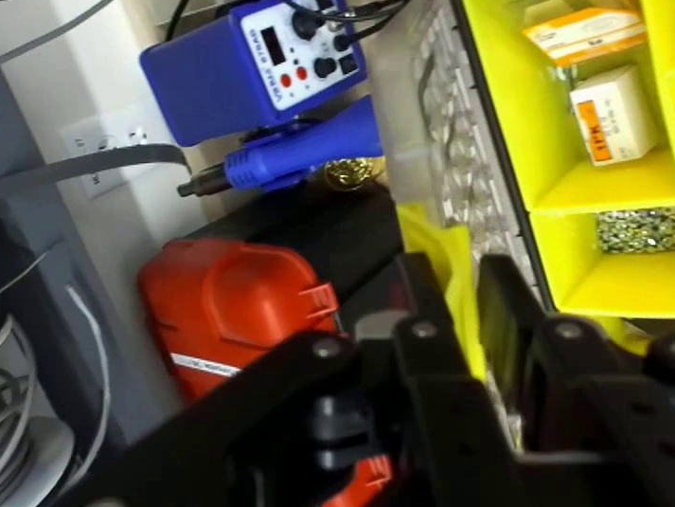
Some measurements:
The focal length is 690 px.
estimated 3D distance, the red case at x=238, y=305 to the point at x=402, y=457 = 492 millimetres
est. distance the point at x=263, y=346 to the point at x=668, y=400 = 503 millimetres
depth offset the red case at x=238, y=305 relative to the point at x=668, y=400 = 493 millimetres
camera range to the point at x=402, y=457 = 112 millimetres
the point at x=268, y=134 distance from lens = 632 millimetres
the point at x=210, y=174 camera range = 648 millimetres
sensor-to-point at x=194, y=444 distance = 96 millimetres
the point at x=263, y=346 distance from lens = 589 millimetres
